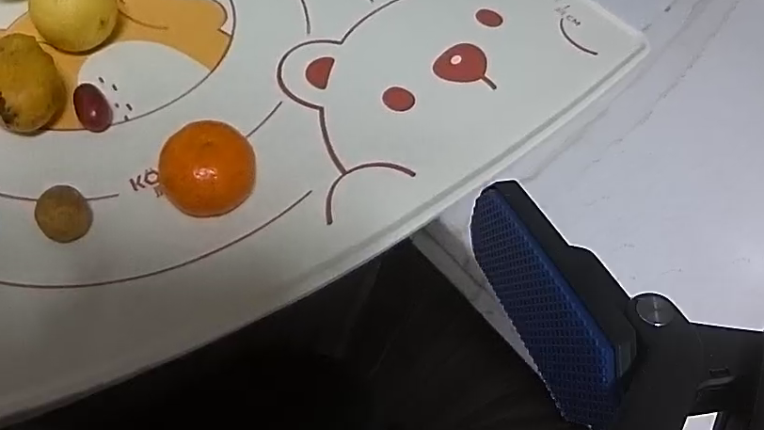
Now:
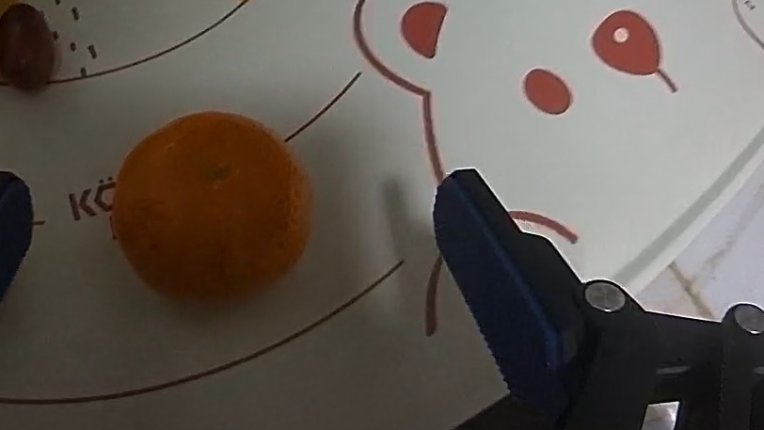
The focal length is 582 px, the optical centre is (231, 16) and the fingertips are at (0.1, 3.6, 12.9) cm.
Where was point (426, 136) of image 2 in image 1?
[322, 131]
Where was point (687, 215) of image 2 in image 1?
[496, 158]
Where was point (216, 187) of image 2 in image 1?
[207, 151]
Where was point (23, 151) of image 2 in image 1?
[98, 162]
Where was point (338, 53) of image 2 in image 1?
[268, 92]
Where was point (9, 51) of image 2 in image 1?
[84, 110]
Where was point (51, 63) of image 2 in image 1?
[109, 114]
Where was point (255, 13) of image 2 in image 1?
[219, 76]
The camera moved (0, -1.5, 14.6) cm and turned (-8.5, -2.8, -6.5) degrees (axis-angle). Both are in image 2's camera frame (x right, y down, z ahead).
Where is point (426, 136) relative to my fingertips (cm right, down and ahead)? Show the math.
In image 1: (322, 131)
Lens distortion: too large to triangulate
Depth by eye ≈ 16.6 cm
Right of the camera ≈ 5.9 cm
Down from the camera ≈ 3.6 cm
From the fingertips = (right, down, depth) - fingertips = (5.9, 3.6, 16.6) - (0.1, 3.6, 12.9) = (5.8, 0.0, 3.7) cm
If I closed now, would that point be between the fingertips? no
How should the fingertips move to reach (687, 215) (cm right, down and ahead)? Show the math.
In image 1: (496, 158)
Lens distortion: too large to triangulate
Depth by eye ≈ 14.0 cm
Right of the camera ≈ 15.1 cm
Down from the camera ≈ 6.6 cm
From the fingertips = (right, down, depth) - fingertips = (15.1, 6.6, 14.0) - (0.1, 3.6, 12.9) = (15.0, 3.0, 1.1) cm
If I closed now, would that point be between the fingertips? no
